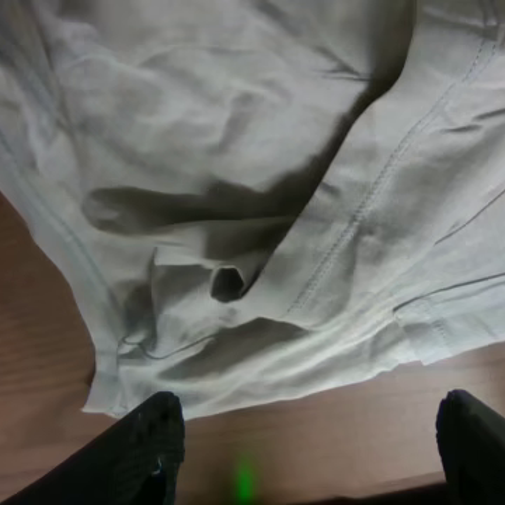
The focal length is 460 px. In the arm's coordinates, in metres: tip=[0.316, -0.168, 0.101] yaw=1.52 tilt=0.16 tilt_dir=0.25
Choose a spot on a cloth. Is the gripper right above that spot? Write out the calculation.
Cloth: at (338, 190)
Spot straight below the gripper: (298, 183)
Error right in the image: about 0.015 m
Error up in the image: about 0.002 m
Image right, in the arm's axes = (cos(yaw), sin(yaw)) = (cos(1.52), sin(1.52)) = (0.051, 0.999)
Image up, in the arm's axes = (-sin(yaw), cos(yaw)) = (-0.999, 0.051)
Move = error right * image right + error up * image up = 0.015 * (0.051, 0.999) + 0.002 * (-0.999, 0.051) = (-0.001, 0.015) m
New position = tip + move = (0.316, -0.168) + (-0.001, 0.015) = (0.315, -0.153) m
Length of the move = sqrt((-0.001)^2 + 0.015^2) = 0.015 m
Lined up (within 0.02 m)? 0.015 < 0.02, so yes
